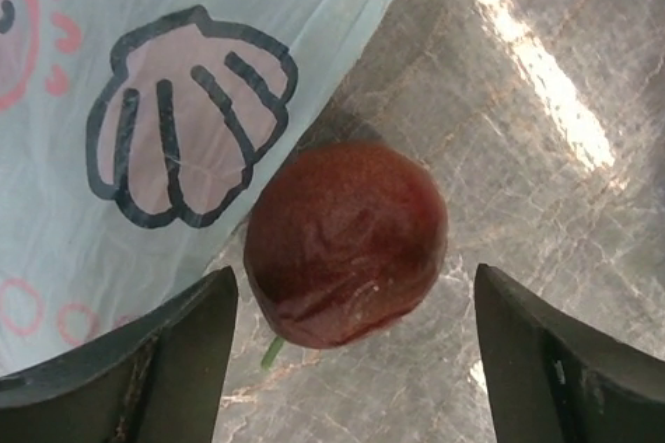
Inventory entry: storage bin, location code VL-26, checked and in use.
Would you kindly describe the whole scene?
A grey, veined, shiny surface holds a round, dark reddish-brown object with wrinkled skin, and a short bit of green shows beside it. To the upper left is a pale blue sheet printed with a pink shell outlined in dark lines and some pink markings. Two dark gripper fingers reach in from the bottom corners.
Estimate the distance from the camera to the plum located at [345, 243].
0.135 m
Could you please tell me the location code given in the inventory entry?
VL-26
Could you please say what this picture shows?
A wrinkled, dark red, rounded object that looks like a fruit lies on a grey marbled surface between two dark gripper fingers, beside a pale blue sheet with a shell drawing.
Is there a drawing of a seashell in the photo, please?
Yes, there is a seashell drawing.
